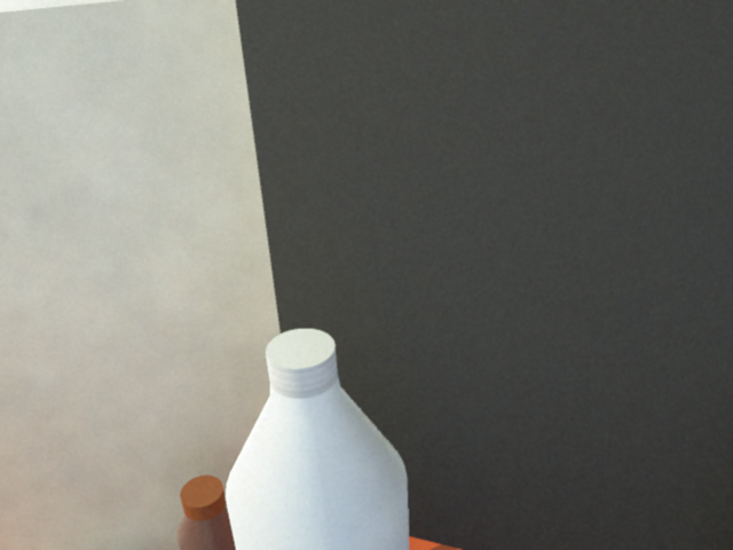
Which is closer to where the photo was taken from, the point at [482, 457] or the point at [144, 531]?
A: the point at [144, 531] B: the point at [482, 457]
B: the point at [482, 457]
Camera distance of the point at [112, 437]?
A: 507 mm B: 317 mm
A: 507 mm
Relative to the point at [548, 378], how far back does the point at [182, 539] sit?
A: 388 mm B: 219 mm C: 687 mm D: 123 mm
D: 123 mm
What's the spatial distance between the point at [182, 539] and the point at [482, 457]?
A: 73 mm B: 129 mm C: 228 mm
C: 228 mm
Tell me the distance between the point at [593, 534] and the point at [548, 378].
A: 229 mm B: 51 mm C: 483 mm D: 109 mm
D: 109 mm
Depth reading at the point at [340, 186]?
A: 1081 mm B: 346 mm C: 611 mm
B: 346 mm
